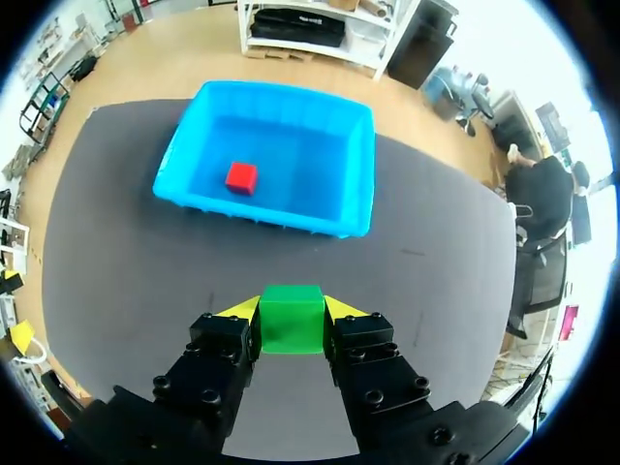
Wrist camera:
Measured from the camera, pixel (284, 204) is twenty-six centimetres away.
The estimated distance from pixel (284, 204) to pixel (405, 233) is eighteen centimetres.
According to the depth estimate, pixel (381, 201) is twenty-seven centimetres from the camera.
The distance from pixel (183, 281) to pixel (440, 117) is one hundred ninety-nine centimetres.
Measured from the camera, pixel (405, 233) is twenty-seven centimetres away.
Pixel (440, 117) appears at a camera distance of one hundred twenty-seven centimetres.
